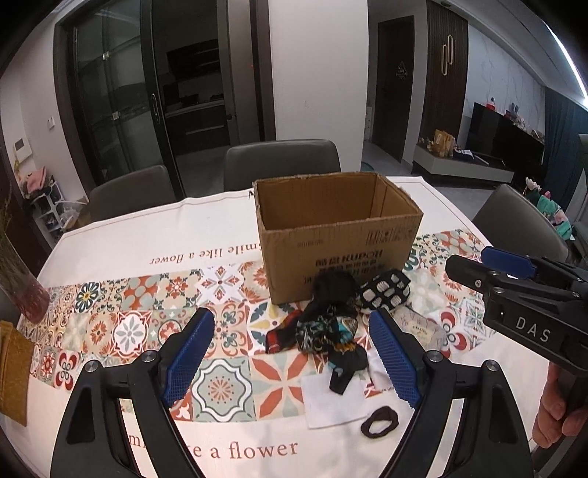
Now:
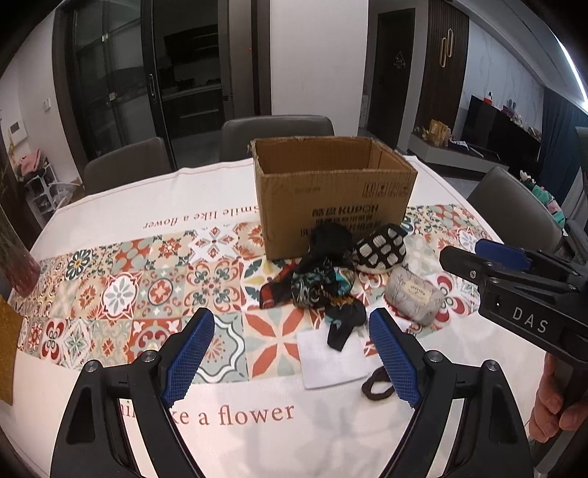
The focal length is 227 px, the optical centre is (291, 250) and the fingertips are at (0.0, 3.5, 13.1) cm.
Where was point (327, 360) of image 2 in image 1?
[329, 402]
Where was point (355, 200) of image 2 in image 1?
[358, 248]
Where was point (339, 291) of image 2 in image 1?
[341, 339]
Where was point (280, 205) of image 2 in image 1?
[283, 258]
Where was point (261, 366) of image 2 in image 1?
[267, 408]
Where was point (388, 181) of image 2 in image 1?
[393, 226]
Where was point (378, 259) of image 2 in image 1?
[381, 302]
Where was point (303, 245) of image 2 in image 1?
[307, 290]
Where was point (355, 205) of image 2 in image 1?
[359, 253]
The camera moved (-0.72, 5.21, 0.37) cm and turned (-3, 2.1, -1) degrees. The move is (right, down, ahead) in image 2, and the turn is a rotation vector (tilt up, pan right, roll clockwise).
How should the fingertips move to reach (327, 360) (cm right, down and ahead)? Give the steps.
Match in image 1: (329, 402)
Lens distortion: too large to triangulate
Depth by eye ~ 25.3 cm
Right of the camera ~ 4.4 cm
Down from the camera ~ 13.6 cm
Offset = (right, down, depth) - fingertips = (4.4, 13.6, 25.3) - (0.0, 3.5, 13.1) = (4.4, 10.1, 12.2) cm
Between the fingers? no
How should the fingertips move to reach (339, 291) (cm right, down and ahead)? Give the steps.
Match in image 1: (341, 339)
Lens distortion: too large to triangulate
Depth by eye ~ 28.2 cm
Right of the camera ~ 6.1 cm
Down from the camera ~ 5.3 cm
Offset = (right, down, depth) - fingertips = (6.1, 5.3, 28.2) - (0.0, 3.5, 13.1) = (6.1, 1.8, 15.1) cm
Between the fingers? no
